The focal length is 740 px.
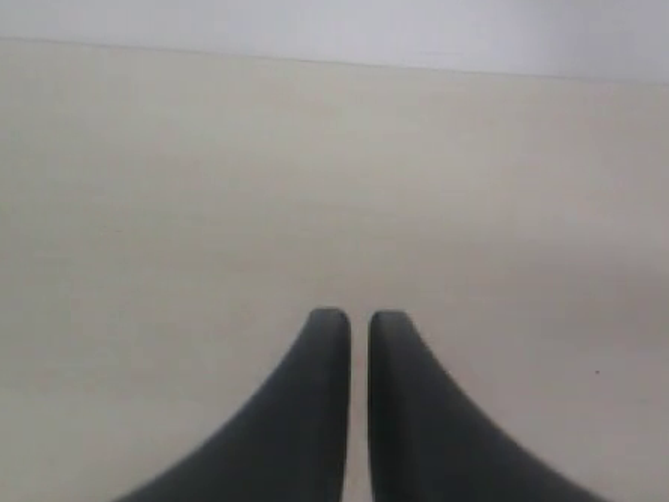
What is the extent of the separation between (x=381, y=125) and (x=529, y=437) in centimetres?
30.5

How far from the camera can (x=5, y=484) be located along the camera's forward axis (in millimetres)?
317

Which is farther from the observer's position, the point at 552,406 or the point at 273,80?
the point at 273,80

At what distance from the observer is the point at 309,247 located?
17.66 inches

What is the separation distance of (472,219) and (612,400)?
15.7cm

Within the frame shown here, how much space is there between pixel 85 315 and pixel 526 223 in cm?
27.1

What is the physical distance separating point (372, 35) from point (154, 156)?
242mm

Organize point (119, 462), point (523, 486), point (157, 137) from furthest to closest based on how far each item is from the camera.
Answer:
point (157, 137), point (119, 462), point (523, 486)

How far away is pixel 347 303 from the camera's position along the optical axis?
40.9cm

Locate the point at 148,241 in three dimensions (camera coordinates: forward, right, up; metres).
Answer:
(0.448, -0.110, 0.006)

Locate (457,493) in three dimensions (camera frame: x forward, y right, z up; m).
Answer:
(0.062, 0.010, -0.020)

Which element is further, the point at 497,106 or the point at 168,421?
the point at 497,106

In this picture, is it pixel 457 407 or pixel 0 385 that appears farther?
pixel 0 385

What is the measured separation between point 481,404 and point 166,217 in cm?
22.7

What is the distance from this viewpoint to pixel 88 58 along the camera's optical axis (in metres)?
0.66

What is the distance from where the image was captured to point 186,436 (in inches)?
13.29

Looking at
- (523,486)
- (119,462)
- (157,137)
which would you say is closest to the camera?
(523,486)

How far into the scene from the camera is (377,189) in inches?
19.82

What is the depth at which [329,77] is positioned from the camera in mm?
649

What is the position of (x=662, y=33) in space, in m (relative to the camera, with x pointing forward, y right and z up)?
(0.636, 0.290, 0.192)

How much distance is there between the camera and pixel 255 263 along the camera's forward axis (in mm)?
435

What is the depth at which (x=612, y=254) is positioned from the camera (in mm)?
457

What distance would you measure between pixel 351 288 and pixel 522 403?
0.371 feet
